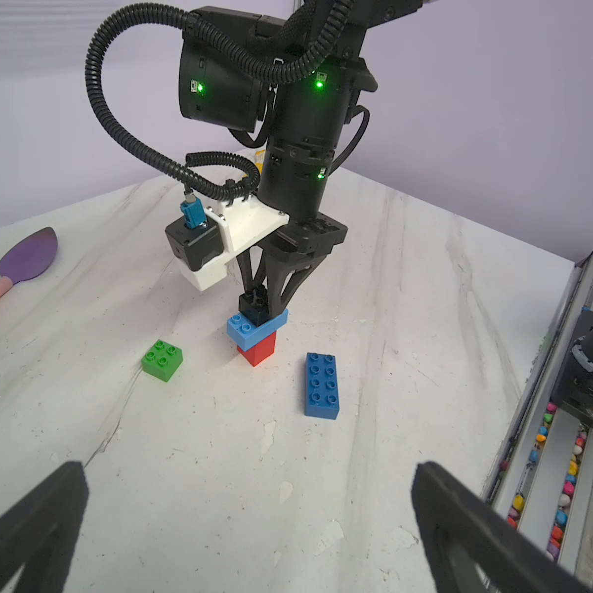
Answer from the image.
For alignment with the lego at (x=322, y=406), would you move the gripper left or right?
1. left 2. right

2

Forward gap along the gripper's axis between gripper tips and the lego at (x=322, y=406)?
1. 19.2 centimeters 2. 7.4 centimeters 3. 30.9 centimeters 4. 12.0 centimeters

1

